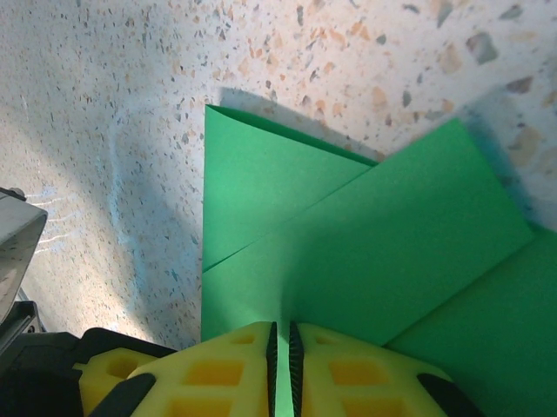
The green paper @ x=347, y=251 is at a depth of 0.072 meters.
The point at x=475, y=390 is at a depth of 0.062 meters.
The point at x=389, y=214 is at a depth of 0.064 meters.
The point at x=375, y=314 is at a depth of 0.072 meters.
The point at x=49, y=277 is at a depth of 0.330 meters.
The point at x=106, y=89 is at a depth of 0.139 meters.
